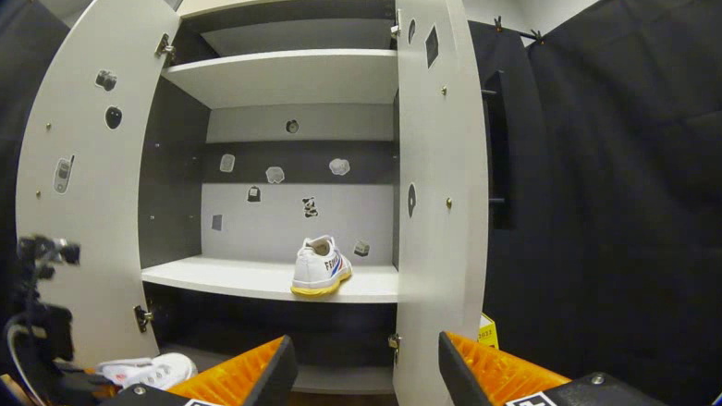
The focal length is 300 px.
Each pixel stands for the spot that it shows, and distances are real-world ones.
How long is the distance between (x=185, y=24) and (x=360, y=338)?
37.05 inches

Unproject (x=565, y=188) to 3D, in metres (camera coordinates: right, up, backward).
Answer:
(0.700, 0.055, -0.837)

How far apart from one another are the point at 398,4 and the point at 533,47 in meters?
0.931

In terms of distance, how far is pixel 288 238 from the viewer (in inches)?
29.00

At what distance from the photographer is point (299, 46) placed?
0.675m

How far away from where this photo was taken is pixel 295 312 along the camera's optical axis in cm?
71.1

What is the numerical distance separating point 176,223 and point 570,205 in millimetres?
1162

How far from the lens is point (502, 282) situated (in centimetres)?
87.1

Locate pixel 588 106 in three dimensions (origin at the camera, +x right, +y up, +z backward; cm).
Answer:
(76.2, 36.2, -72.0)

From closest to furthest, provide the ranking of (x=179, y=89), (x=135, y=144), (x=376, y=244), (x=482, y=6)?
(x=135, y=144), (x=179, y=89), (x=376, y=244), (x=482, y=6)

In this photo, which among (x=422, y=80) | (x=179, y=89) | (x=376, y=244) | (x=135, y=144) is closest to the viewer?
(x=422, y=80)

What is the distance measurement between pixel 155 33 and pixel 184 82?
0.161 m

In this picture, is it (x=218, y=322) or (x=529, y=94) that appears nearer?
(x=218, y=322)

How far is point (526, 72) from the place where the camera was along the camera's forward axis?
0.935 m

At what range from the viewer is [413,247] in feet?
1.111

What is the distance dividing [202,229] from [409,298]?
24.93 inches

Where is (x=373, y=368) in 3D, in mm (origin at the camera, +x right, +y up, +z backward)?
(25, -367, -494)

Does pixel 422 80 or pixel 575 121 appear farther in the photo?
pixel 575 121

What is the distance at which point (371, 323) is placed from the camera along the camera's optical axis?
0.715 meters

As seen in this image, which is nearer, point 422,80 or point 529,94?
point 422,80

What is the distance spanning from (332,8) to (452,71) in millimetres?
491

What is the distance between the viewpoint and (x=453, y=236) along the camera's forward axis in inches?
8.08

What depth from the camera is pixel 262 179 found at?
0.738 meters
